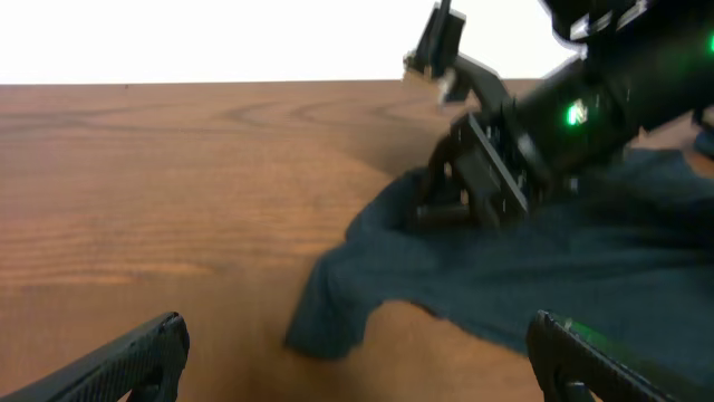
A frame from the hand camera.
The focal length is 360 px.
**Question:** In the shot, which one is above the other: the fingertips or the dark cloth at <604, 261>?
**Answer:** The dark cloth at <604, 261>

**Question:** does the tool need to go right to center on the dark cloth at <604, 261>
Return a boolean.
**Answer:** True

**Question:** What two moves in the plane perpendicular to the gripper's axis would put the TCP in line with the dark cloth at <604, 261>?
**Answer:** Right by 235 mm, down by 132 mm

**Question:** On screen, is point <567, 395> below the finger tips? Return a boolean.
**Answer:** True

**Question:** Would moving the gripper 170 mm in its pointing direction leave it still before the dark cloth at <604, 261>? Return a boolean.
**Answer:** True

